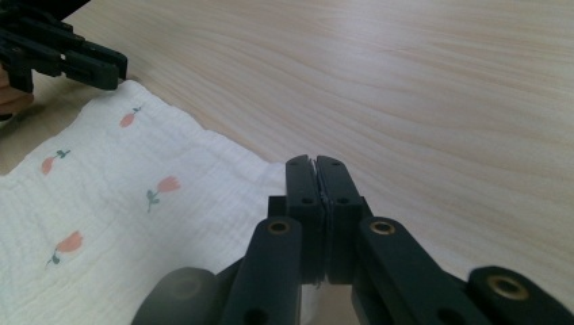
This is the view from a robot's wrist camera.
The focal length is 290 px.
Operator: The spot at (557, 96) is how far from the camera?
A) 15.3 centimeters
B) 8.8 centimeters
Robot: A
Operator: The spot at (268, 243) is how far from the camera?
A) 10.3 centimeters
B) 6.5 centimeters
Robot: B
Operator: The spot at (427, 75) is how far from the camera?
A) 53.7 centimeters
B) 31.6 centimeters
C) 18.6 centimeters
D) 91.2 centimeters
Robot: C
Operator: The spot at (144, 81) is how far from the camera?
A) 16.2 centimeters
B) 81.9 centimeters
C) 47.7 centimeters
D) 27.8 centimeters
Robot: D
